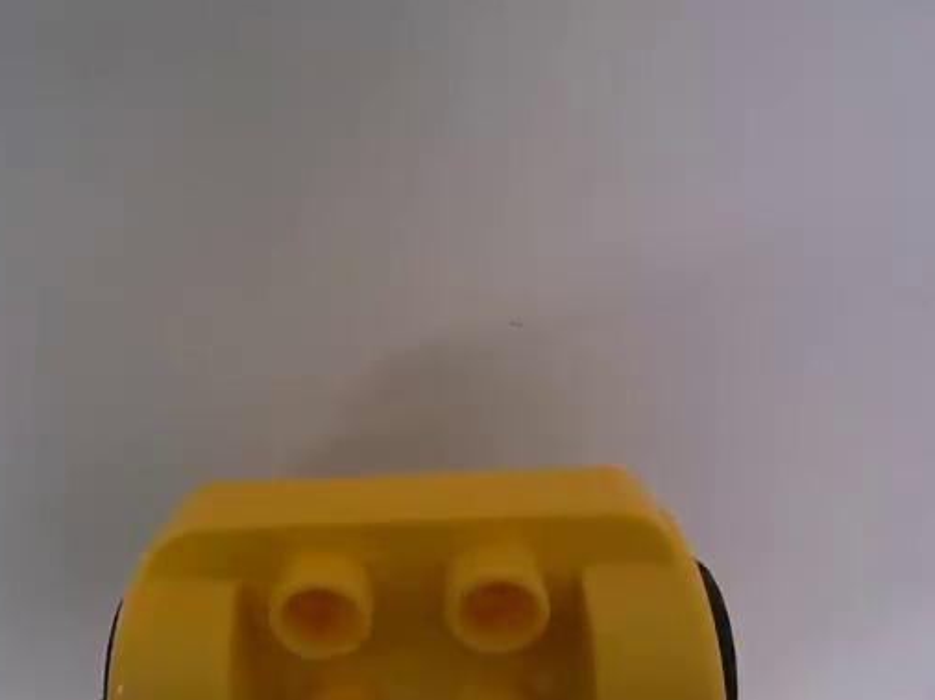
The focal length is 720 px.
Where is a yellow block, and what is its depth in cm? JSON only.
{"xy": [409, 676], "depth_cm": 6.8}
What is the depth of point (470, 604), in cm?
6.3
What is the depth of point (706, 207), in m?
0.100
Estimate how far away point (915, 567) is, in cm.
14.1
